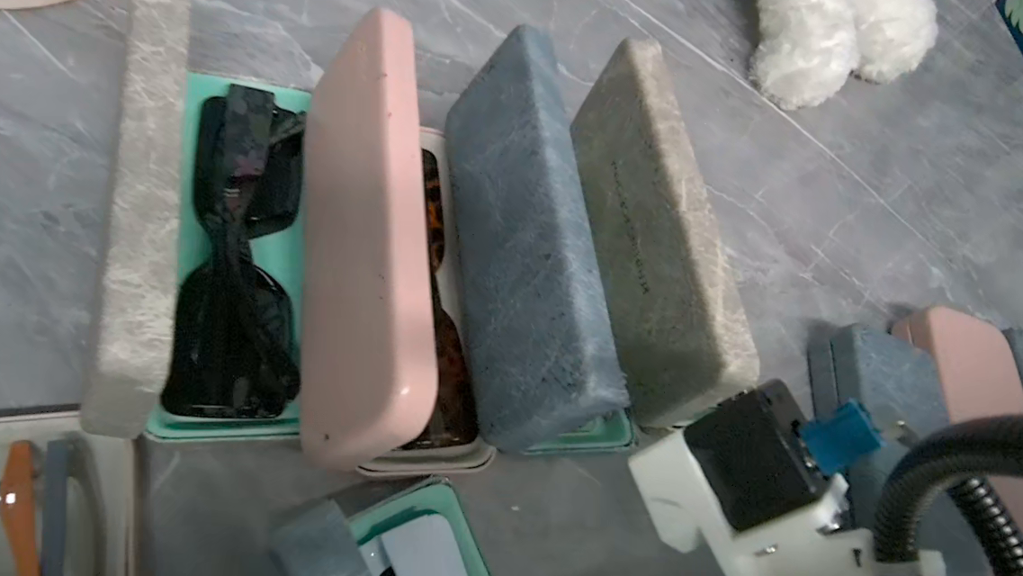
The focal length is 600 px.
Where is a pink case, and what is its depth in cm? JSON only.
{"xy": [369, 359], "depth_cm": 19.1}
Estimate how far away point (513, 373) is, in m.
0.233
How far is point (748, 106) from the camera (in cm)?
43.4
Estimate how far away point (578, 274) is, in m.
0.216
